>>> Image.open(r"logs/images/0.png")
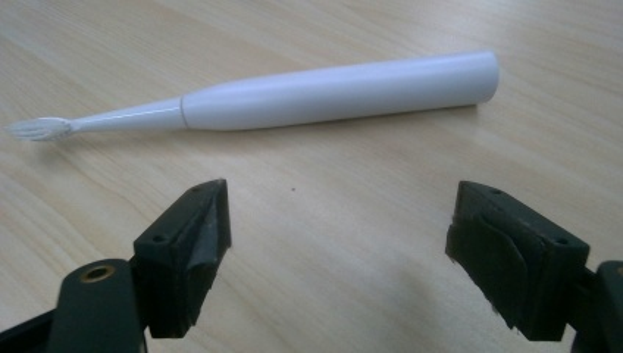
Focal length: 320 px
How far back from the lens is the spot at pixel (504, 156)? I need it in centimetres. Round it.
15
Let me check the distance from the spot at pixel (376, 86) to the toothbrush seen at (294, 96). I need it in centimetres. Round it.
4
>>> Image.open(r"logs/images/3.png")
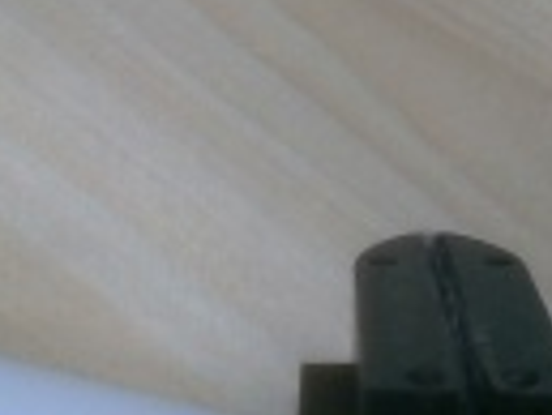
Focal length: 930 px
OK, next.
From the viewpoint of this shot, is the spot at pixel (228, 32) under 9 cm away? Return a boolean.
False
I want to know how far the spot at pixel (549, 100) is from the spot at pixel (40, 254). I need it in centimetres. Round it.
8
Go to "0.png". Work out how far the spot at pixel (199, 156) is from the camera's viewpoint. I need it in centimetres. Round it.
16
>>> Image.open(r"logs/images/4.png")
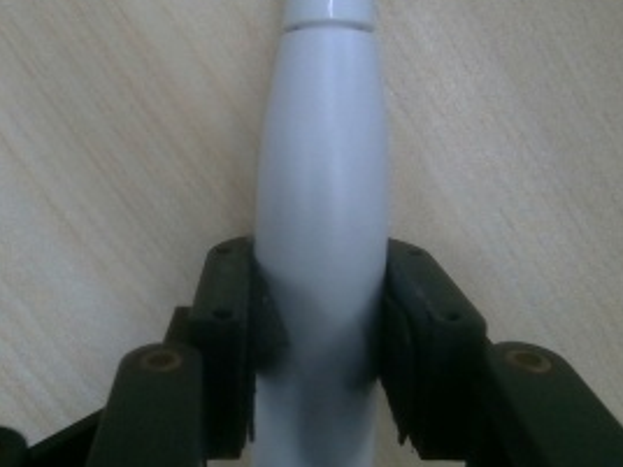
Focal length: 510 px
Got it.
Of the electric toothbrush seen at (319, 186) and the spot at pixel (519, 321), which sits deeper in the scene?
spot at pixel (519, 321)
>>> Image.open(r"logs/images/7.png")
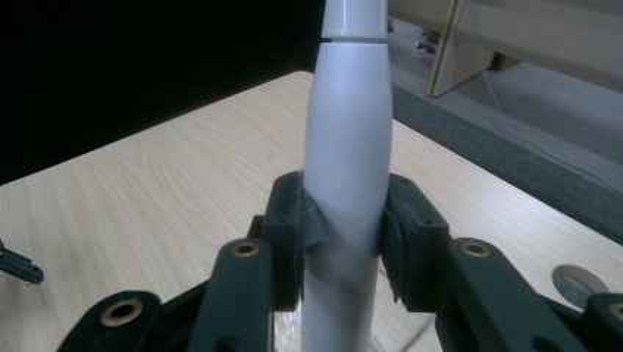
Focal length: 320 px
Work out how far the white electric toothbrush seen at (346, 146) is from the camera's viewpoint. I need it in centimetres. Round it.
8
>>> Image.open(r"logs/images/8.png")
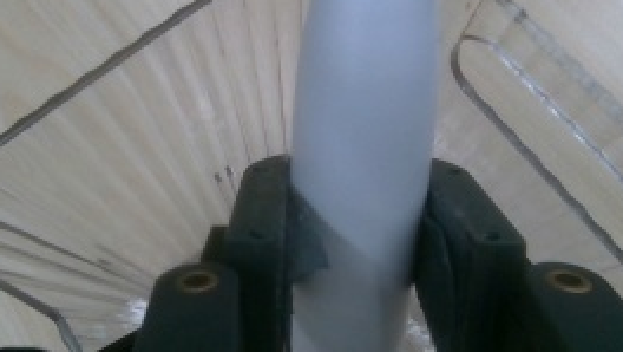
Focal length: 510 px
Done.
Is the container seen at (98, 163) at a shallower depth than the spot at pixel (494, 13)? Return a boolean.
True
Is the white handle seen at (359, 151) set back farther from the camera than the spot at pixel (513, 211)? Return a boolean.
False
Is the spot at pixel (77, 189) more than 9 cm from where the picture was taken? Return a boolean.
True
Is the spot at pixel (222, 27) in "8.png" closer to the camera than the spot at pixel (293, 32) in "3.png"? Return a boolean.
False
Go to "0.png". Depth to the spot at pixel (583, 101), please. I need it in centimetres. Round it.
17
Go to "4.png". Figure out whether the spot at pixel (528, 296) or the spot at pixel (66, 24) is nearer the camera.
spot at pixel (66, 24)
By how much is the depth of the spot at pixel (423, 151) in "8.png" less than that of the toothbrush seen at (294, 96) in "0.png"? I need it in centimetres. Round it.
7
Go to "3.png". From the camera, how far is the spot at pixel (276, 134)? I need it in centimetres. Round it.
15
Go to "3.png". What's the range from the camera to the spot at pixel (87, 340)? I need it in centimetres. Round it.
13
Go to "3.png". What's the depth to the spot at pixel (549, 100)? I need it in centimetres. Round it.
15
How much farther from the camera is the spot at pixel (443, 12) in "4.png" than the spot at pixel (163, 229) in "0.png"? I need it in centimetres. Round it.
4
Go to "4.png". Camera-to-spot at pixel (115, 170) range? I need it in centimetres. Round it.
11
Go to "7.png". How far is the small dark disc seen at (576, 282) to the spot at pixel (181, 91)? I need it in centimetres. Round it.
67
